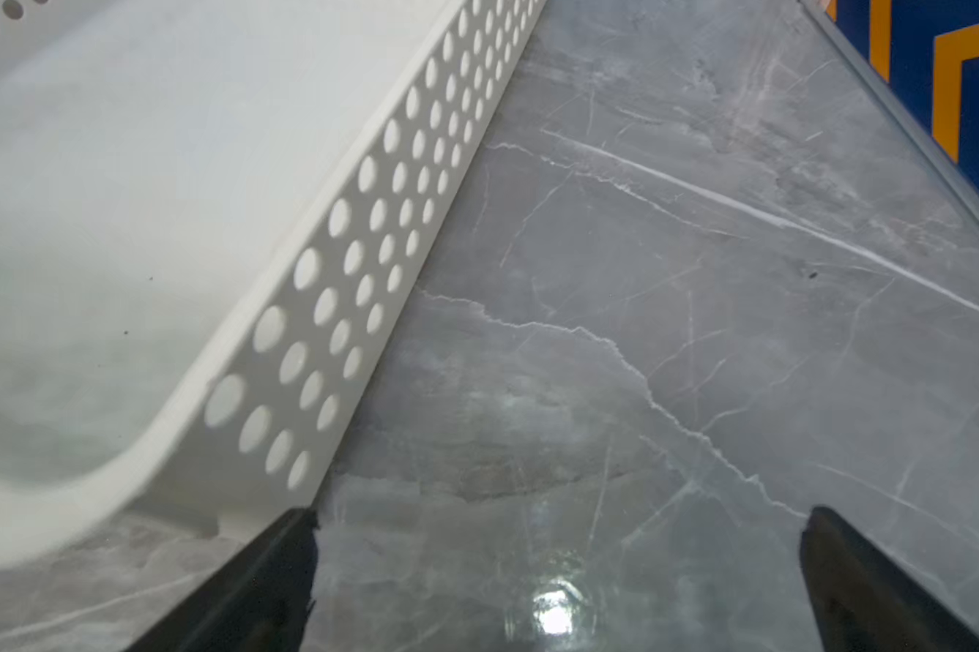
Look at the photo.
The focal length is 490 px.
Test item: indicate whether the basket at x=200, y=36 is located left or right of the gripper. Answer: left
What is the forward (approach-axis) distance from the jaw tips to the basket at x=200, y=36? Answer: 21.7cm
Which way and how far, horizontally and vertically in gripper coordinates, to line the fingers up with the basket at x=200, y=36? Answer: left by 19.3cm, up by 6.8cm
